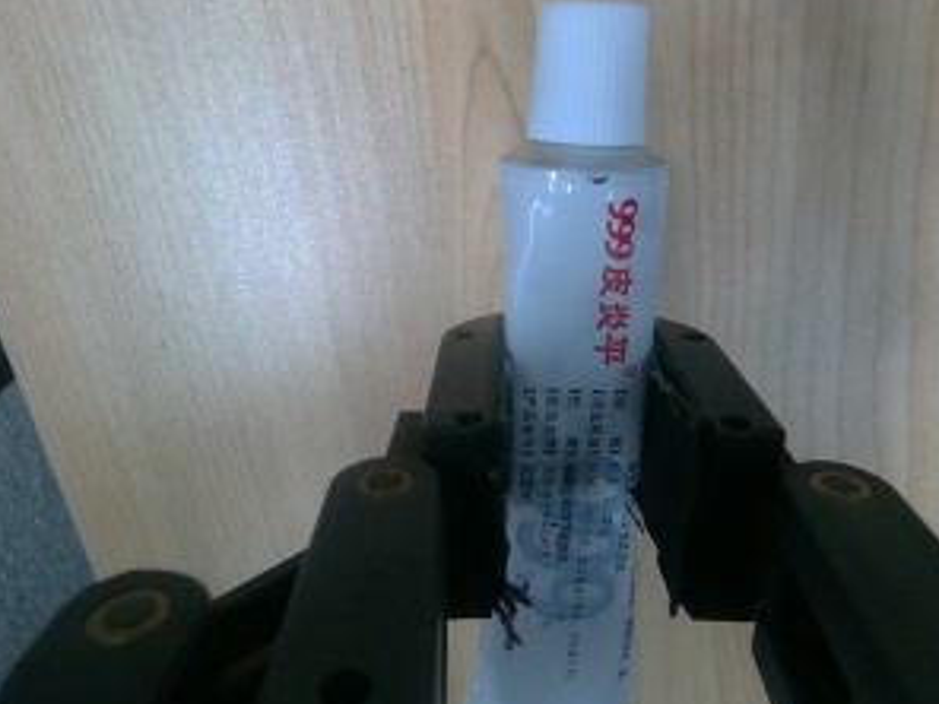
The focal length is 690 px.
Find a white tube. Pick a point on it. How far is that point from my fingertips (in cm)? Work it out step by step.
Where the fingertips would meet: at (557, 385), depth ≈ 11.2 cm
White tube: at (585, 191), depth ≈ 8.0 cm
Forward = object depth − fingertip depth = 8.0 − 11.2 = -3.2 cm
Right of the fingertips ≈ 0.1 cm
Down from the fingertips ≈ -2.4 cm
Distance = √(forward² + right² + down²) = √((-3.2)² + 0.1² + (-2.4)²) = 4.0 cm
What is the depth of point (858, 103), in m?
0.159
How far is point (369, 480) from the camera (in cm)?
7.3
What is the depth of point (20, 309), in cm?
16.6
